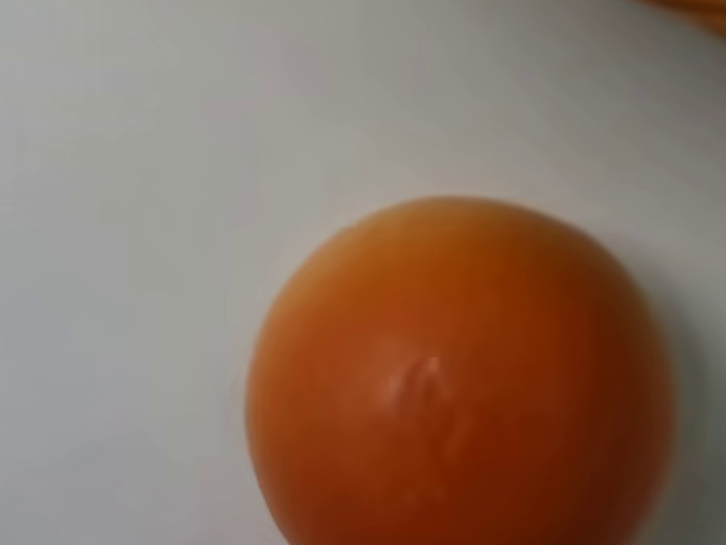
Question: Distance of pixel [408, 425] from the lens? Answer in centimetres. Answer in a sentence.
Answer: Its depth is about 17.2 cm.

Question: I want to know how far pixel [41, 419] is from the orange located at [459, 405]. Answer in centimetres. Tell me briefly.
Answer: approx 9.0 cm

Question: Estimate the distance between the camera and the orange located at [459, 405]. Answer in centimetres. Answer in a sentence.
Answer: It's 17.1 cm away.

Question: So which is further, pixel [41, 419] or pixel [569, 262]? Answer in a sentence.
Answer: I'd go with pixel [41, 419].

